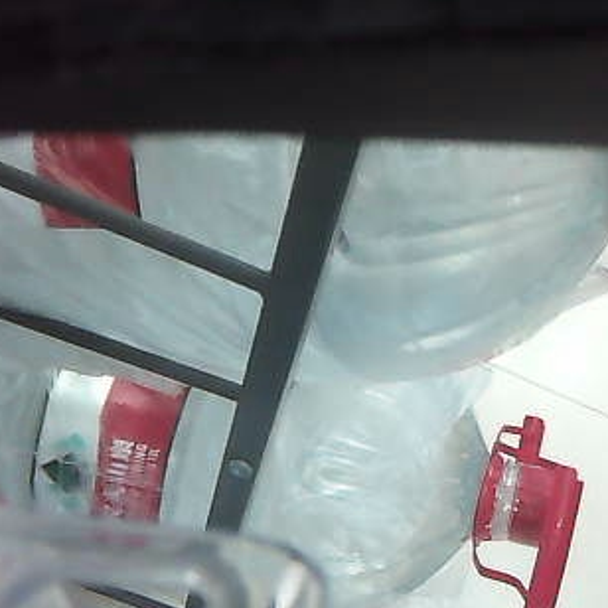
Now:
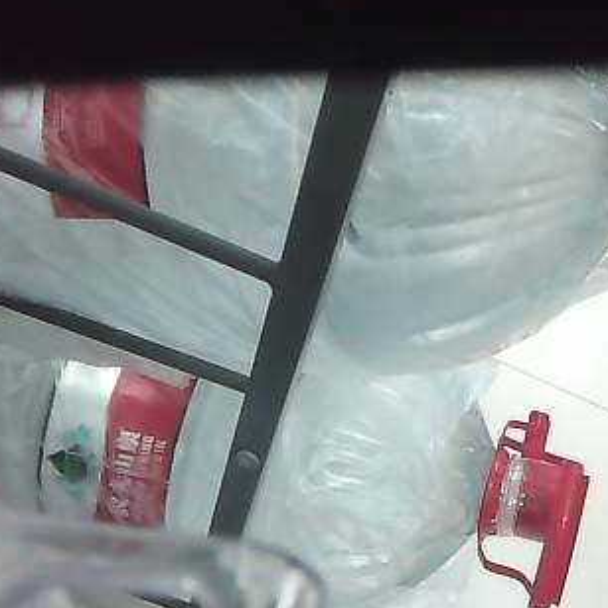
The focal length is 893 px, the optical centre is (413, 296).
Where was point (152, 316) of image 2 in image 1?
[144, 325]
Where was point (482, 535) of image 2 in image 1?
[477, 541]
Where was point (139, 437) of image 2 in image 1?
[132, 445]
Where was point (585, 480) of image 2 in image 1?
[579, 485]
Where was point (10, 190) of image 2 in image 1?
[0, 200]
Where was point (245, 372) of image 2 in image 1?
[238, 380]
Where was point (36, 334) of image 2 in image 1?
[29, 344]
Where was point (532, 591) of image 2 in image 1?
[526, 596]
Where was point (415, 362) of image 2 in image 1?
[407, 369]
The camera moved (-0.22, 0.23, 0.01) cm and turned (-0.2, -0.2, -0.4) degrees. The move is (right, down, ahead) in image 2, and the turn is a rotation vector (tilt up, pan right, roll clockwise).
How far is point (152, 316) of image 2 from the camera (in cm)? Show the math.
Match in image 1: (144, 325)
Lens distortion: small
Corrected for the turn = (144, 325) rotated by (0.2, 0.2, 0.4) degrees = (147, 320)
Shift in x = 147 - 152 = -5 px, too small to triangulate
Estimated depth ~ 48.3 cm
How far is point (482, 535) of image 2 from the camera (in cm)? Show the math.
Match in image 1: (477, 541)
Lens distortion: small
Corrected for the turn = (477, 541) rotated by (0.2, 0.2, 0.4) degrees = (478, 538)
Shift in x = 478 - 482 = -4 px, too small to triangulate
Estimated depth ~ 69.9 cm
